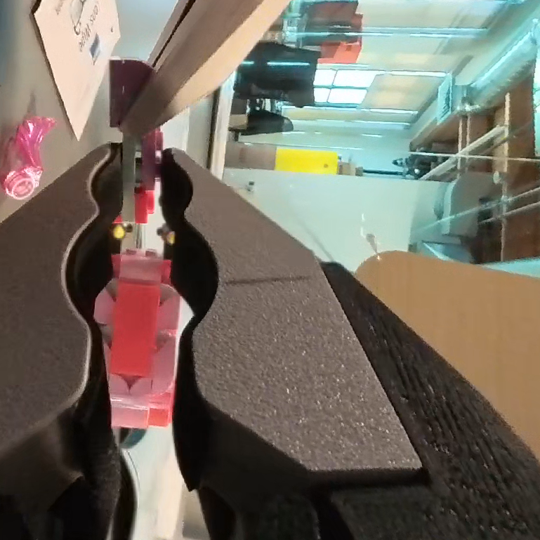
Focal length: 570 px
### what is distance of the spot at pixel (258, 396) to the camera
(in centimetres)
7.7 centimeters.

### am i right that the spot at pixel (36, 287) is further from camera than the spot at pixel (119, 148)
No.

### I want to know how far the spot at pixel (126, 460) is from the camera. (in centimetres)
30.2 centimeters.

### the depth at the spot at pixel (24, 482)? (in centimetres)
6.6 centimeters.

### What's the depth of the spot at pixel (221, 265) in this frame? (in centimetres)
9.5 centimeters.

